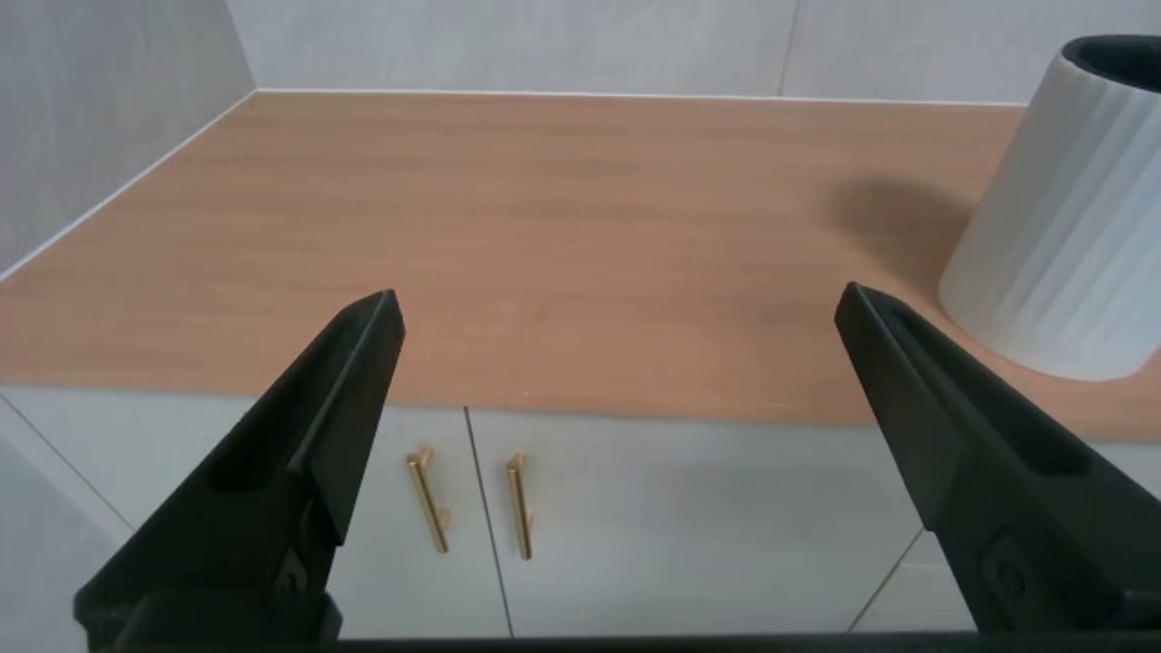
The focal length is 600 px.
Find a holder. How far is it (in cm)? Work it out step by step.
Location: (1071, 220)
Opposite edges: (1050, 66), (1050, 372)
Span in pixels = 372 - 66 = 306 px
True span ≈ 21.1 cm
Depth = focal length · true span / span in pixels = 600 · 21.1 / 306 = 41.4 cm
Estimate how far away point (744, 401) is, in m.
0.414
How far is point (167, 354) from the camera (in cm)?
45.2
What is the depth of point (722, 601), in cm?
67.4
